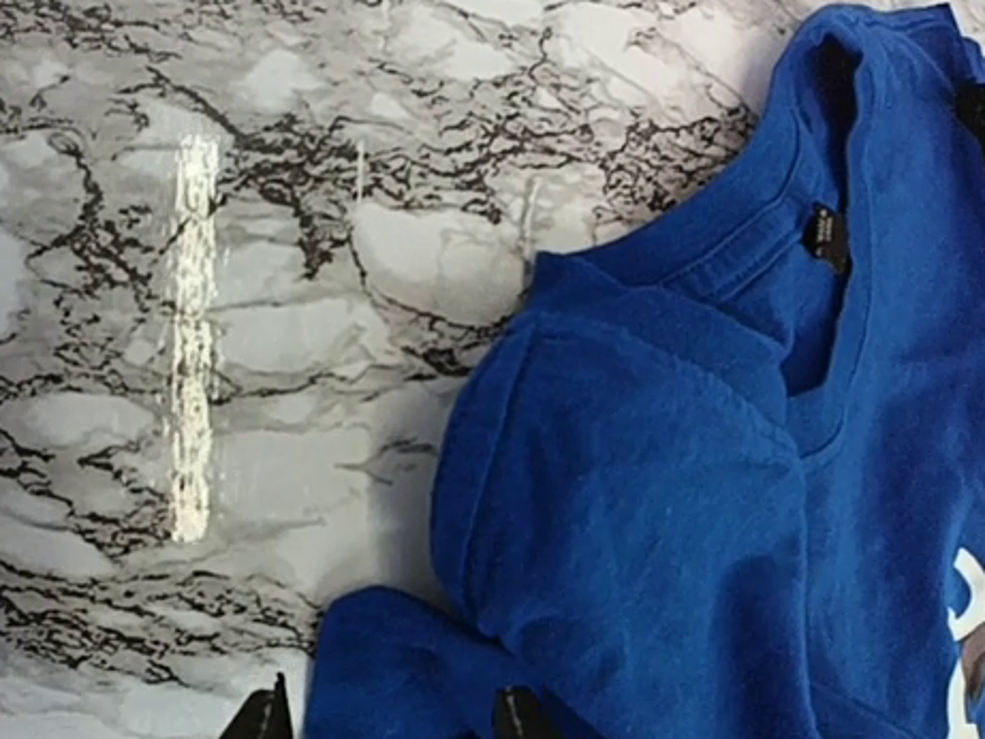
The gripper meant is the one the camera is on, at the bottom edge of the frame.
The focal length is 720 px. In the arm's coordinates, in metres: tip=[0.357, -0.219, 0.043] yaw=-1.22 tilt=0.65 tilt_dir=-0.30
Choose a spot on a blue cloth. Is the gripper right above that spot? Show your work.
Blue cloth: pixel (736, 490)
Spot straight below the gripper: (314, 648)
Error right in the image ≈ 0.071 m
Error up in the image ≈ 0.027 m
Image right, in the arm's axes = (cos(yaw), sin(yaw)) = (cos(-1.22), sin(-1.22)) = (0.344, -0.939)
Image up, in the arm's axes = (-sin(yaw), cos(yaw)) = (0.939, 0.344)
Move = error right × image right + error up × image up = 0.071 × (0.344, -0.939) + 0.027 × (0.939, 0.344) = (0.050, -0.057) m
Goal = tip + move = (0.357, -0.219) + (0.050, -0.057) = (0.407, -0.276) m
Distance to move = √(0.050² + (-0.057)²) = 0.076 m
Lined up (within 0.02 m)? 0.076 ≥ 0.02, so no
